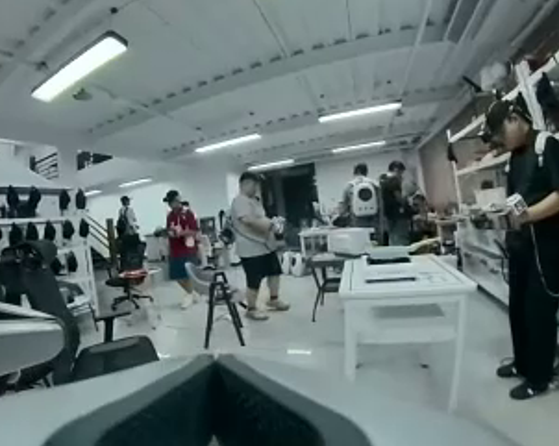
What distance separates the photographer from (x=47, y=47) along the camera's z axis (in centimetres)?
146.9

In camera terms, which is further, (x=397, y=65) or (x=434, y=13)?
(x=397, y=65)

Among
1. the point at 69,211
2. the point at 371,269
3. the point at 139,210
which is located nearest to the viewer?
the point at 371,269

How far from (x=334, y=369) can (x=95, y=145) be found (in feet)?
14.96

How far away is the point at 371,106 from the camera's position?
393.3 centimetres

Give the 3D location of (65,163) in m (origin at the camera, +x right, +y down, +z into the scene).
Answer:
(-3.264, -0.944, 3.440)

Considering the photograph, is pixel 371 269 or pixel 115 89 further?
pixel 115 89

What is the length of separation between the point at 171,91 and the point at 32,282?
3027 mm

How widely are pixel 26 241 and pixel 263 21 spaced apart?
2.58m

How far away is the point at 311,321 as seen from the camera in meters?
3.00

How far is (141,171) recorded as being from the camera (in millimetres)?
4282

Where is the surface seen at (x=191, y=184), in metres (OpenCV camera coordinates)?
(-1.499, -0.681, 4.597)

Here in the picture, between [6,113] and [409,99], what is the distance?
597.9 cm

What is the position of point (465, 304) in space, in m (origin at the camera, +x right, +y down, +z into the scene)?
(0.821, 0.346, 1.134)

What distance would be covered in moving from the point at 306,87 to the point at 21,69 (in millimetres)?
3516

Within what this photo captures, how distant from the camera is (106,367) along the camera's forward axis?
3.450ft

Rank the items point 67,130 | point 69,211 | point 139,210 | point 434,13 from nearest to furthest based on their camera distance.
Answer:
point 434,13 < point 69,211 < point 67,130 < point 139,210

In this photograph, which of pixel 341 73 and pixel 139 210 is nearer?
pixel 341 73

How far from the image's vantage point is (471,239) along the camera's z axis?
318.3cm

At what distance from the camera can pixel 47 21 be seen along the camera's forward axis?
137.3 cm

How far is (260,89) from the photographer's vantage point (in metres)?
3.68

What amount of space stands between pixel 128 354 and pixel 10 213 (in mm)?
2593

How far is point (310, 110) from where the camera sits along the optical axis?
15.731ft
